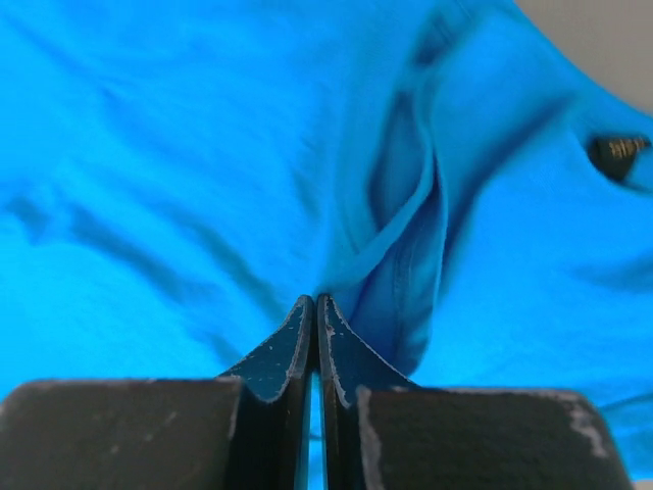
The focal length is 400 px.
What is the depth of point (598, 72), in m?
0.136
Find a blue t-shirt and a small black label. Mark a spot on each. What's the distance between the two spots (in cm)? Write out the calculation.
Blue t-shirt: at (214, 160), depth: about 19.0 cm
Small black label: at (613, 155), depth: about 13.6 cm
Gap across the image: about 15.2 cm
Depth gap = 19.0 - 13.6 = 5.4 cm
Straight-line distance = sqrt(gap across the image^2 + depth gap^2) = sqrt(15.2^2 + 5.4^2) = 16.1 cm
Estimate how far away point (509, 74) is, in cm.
13.8
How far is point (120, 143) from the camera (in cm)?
20.2
